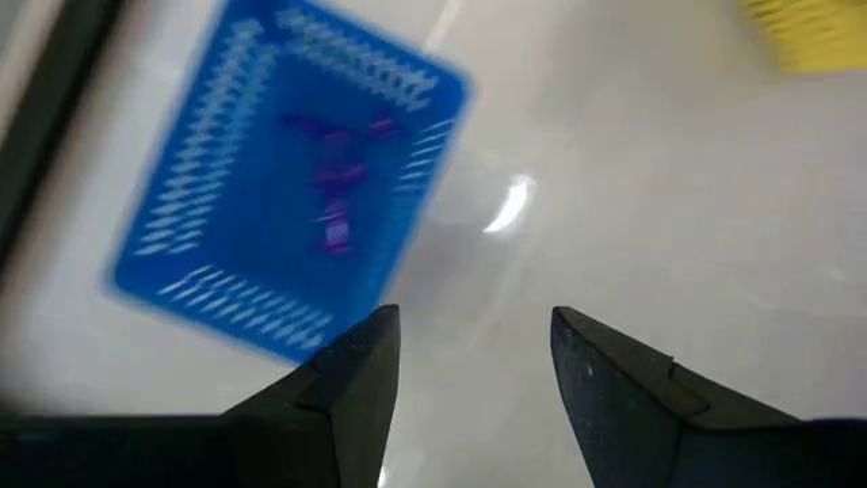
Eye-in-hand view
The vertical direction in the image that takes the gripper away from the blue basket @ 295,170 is down.
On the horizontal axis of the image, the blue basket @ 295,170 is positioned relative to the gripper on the left.
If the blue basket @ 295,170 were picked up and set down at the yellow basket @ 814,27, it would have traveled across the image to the right.
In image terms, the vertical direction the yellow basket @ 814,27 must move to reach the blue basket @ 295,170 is down.
